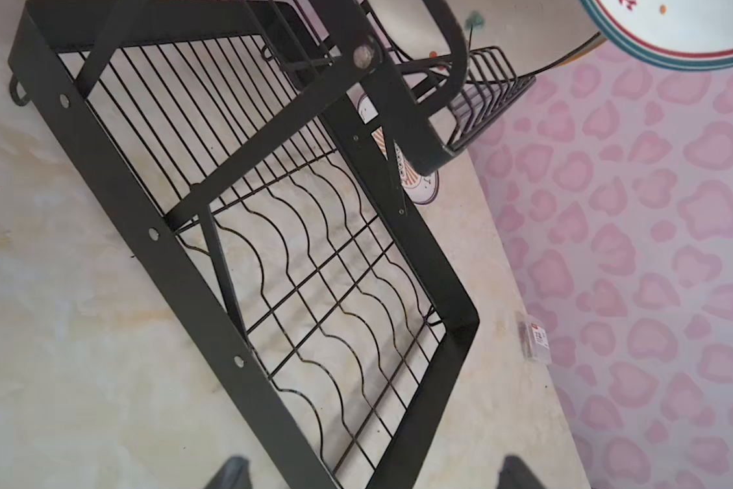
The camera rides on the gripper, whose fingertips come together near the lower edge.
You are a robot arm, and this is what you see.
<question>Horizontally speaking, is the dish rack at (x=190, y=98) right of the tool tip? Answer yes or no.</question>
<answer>No</answer>
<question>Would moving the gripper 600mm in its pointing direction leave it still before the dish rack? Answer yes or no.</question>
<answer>No</answer>
